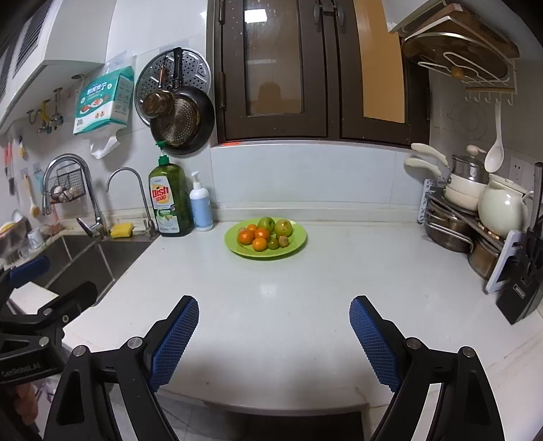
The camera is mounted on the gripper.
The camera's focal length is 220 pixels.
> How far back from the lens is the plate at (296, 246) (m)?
Roughly 0.531 m from the viewpoint.
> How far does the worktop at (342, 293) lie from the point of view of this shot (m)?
0.393 m.
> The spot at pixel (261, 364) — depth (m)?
I'd say 0.265 m.
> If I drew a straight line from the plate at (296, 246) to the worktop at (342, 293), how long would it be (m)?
Estimated: 0.177 m.
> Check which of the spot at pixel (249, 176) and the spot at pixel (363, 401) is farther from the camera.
That would be the spot at pixel (249, 176).
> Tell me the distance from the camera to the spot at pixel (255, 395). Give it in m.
About 0.217 m.
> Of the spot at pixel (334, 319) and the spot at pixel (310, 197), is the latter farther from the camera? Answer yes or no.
Yes.
